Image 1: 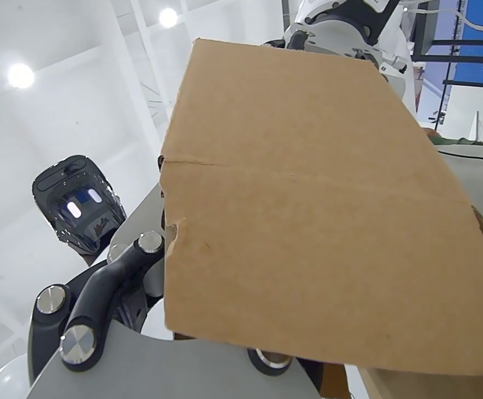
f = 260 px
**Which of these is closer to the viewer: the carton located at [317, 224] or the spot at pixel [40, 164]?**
The carton located at [317, 224].

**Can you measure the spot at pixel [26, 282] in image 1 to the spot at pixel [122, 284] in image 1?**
Approx. 5.0 m.

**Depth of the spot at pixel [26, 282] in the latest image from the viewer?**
Approx. 3.6 m.

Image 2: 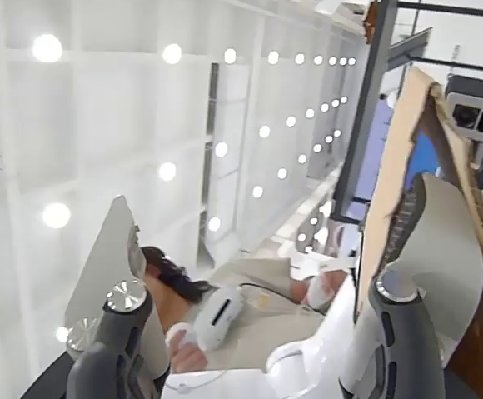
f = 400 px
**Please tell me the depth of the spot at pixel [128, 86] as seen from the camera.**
Approx. 4.1 m.

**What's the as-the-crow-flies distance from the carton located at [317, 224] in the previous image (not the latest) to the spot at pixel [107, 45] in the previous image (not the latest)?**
Approx. 4.2 m.

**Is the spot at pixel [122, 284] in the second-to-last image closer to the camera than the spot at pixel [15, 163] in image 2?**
Yes.

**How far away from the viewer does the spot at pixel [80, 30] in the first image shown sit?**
Approx. 2.9 m.

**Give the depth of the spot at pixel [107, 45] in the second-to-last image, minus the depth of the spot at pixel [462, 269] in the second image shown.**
3.0 m.

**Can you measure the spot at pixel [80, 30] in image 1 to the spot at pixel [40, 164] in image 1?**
Approx. 2.0 m.

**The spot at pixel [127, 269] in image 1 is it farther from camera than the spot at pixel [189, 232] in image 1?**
Yes.

